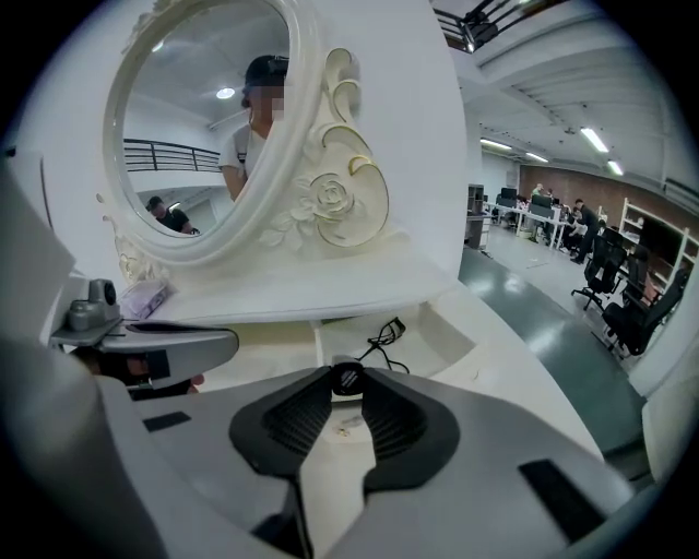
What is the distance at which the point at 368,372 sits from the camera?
0.096m

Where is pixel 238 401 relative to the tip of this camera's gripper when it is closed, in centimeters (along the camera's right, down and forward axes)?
(-3.9, -0.6, -5.4)

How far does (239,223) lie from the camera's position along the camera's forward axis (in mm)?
212

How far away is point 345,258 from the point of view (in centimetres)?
26.2

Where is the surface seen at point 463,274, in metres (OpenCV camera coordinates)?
(1.455, -0.150, 1.858)

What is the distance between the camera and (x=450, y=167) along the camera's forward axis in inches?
9.12

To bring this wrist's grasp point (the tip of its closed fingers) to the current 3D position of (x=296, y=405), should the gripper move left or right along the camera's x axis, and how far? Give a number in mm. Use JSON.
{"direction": "left", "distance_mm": 18}

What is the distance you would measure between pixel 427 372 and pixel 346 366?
118 mm

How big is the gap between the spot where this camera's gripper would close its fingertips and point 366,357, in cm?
9.7

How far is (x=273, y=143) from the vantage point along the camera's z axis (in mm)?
165

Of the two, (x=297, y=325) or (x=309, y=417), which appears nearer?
(x=309, y=417)

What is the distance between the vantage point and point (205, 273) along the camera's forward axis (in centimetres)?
25.6

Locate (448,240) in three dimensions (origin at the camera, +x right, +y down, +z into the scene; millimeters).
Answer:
(199, -92, 298)

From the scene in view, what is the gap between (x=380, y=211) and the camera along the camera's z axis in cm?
22.8

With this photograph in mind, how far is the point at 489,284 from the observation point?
63.06 inches

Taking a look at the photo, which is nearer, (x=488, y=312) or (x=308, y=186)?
(x=308, y=186)

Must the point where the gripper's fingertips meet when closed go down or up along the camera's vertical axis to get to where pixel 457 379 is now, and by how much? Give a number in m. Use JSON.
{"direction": "down", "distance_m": 0.020}

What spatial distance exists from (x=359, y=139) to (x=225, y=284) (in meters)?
0.325

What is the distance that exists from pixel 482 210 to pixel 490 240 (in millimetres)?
692

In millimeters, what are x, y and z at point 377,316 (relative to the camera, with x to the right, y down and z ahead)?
(33, 35, 189)

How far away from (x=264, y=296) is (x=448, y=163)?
1.212 feet

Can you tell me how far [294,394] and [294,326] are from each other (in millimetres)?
219

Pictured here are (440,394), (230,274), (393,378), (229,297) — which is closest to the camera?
(440,394)

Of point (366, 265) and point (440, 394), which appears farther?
point (366, 265)

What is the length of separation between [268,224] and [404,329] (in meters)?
0.249

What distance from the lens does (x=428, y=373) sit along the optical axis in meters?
0.164

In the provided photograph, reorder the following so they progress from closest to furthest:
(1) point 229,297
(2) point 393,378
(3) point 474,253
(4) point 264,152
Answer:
(2) point 393,378, (4) point 264,152, (1) point 229,297, (3) point 474,253
